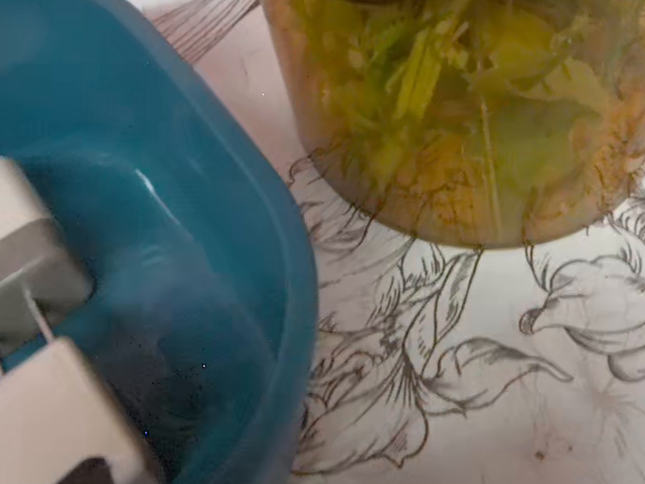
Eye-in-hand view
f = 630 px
### Find the real distance, not the image one, between the surface at (164,306) and the surface at (473,483). Use cm. Roughly is fine.
10

### Tell me the distance from the viewpoint to the surface at (230,179). Use cm. Roughly is fine.
17

### What is the Euclidean distance between the surface at (170,361) and the surface at (636,170)? Use cm. Roughly is fine.
15

### Find the distance between the surface at (164,306) and the camera. Use cm. Roughly is fine.
21

### Does the surface at (426,380) sit beyond the 10 cm mark from the camera? Return a boolean.
true

### In three-dimensional space, how far apart are the surface at (230,179) and the surface at (146,259)? Use cm. Roughly is fine.
6

